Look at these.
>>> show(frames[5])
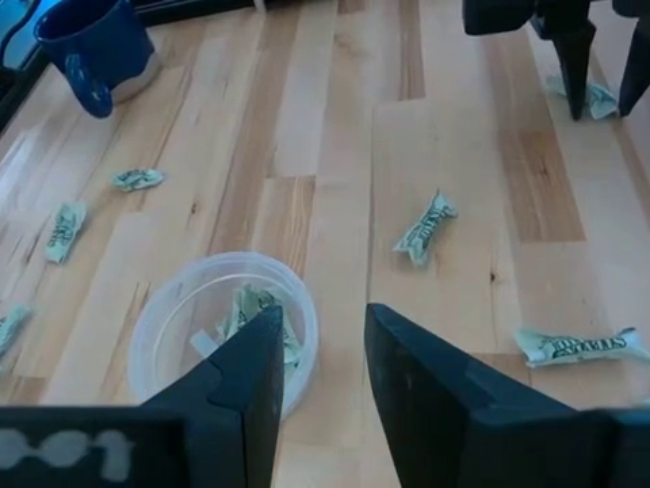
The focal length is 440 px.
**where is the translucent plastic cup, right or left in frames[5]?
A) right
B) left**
B)

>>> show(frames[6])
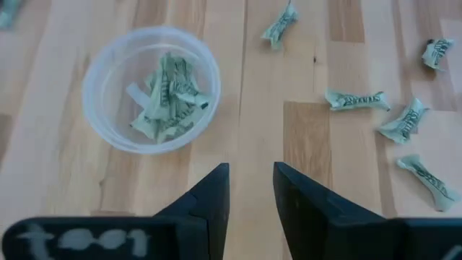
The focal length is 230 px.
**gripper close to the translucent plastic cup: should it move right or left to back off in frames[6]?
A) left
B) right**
B)

